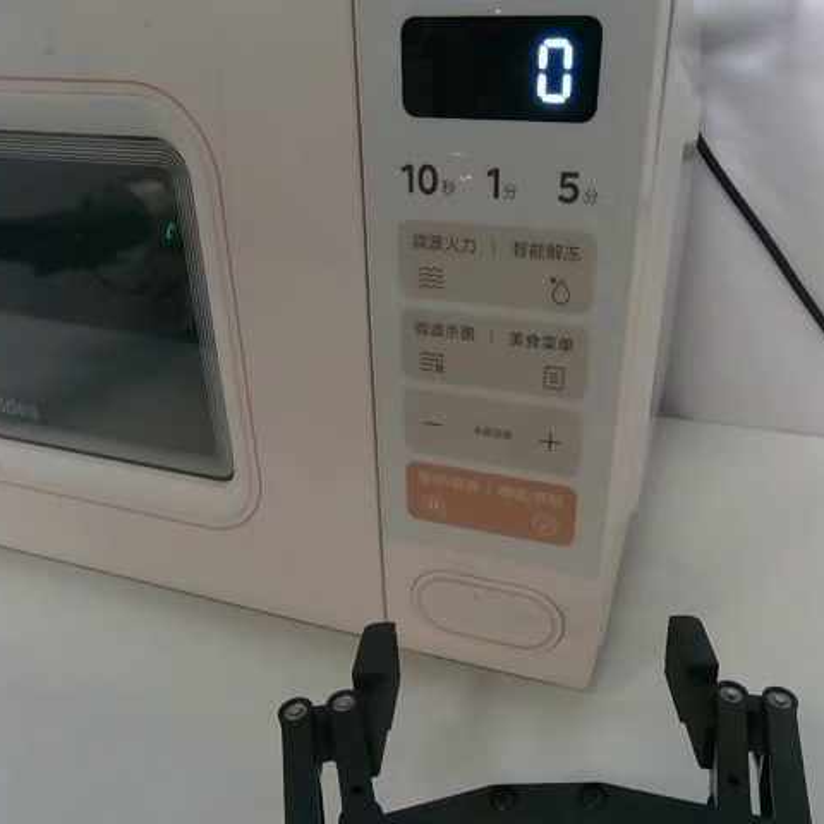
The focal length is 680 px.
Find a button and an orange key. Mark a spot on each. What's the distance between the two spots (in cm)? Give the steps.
Button: pixel (486, 611), depth ≈ 24.6 cm
Orange key: pixel (493, 502), depth ≈ 22.5 cm
Difference across the image ≈ 4.3 cm
Depth difference = 24.6 − 22.5 = 2.1 cm
Straight-line distance = √(difference across the image² + depth difference²) = √(4.3² + 2.1²) = 4.8 cm
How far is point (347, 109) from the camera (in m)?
0.187
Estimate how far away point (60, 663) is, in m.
0.272
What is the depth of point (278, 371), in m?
0.230
